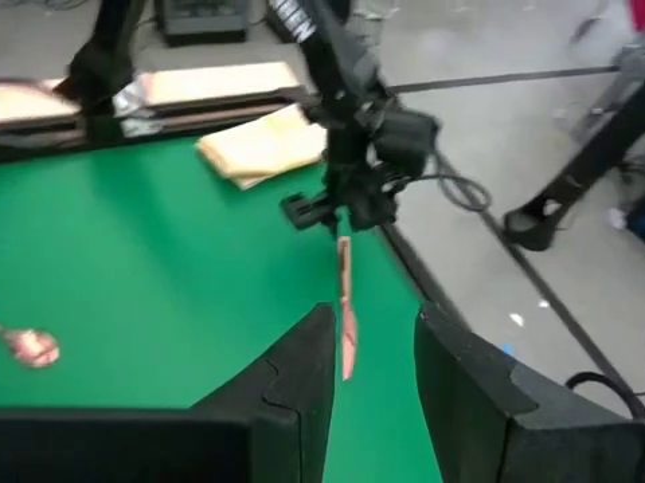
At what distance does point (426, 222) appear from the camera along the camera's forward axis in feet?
6.450

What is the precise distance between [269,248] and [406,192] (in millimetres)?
1495

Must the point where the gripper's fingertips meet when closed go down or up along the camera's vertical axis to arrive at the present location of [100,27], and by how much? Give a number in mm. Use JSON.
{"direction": "up", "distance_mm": 286}

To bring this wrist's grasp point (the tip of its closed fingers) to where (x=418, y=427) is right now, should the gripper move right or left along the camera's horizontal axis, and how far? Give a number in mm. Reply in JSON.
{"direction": "right", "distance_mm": 108}

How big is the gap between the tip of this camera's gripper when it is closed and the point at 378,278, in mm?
561

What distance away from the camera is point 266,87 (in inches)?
34.28

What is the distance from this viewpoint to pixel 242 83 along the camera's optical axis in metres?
0.861

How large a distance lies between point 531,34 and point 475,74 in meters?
1.048

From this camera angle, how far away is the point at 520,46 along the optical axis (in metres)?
3.246

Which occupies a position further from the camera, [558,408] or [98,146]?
[98,146]

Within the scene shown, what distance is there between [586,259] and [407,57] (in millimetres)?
1649

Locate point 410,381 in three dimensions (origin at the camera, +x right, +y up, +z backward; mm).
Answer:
(118, -188, -575)

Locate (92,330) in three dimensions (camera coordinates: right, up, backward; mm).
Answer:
(-279, -108, -529)

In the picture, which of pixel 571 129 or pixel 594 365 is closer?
pixel 594 365

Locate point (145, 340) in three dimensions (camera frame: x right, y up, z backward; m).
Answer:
(-0.217, -0.121, -0.536)

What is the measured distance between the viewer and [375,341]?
1.968ft

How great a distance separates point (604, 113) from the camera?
8.764ft

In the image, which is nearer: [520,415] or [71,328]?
[520,415]

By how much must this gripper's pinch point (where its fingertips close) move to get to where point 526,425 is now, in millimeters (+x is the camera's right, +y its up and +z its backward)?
(12, -4, 55)

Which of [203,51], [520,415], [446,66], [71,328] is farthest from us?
[446,66]

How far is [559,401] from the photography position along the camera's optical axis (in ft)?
0.194

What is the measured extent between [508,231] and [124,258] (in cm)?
180.3

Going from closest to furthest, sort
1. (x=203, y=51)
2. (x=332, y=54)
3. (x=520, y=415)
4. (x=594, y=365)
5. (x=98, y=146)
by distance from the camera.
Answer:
(x=520, y=415) < (x=332, y=54) < (x=98, y=146) < (x=594, y=365) < (x=203, y=51)

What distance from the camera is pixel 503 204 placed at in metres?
2.139

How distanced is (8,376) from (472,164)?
2.201m

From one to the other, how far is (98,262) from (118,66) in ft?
0.881

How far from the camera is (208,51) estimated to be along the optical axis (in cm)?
237.5
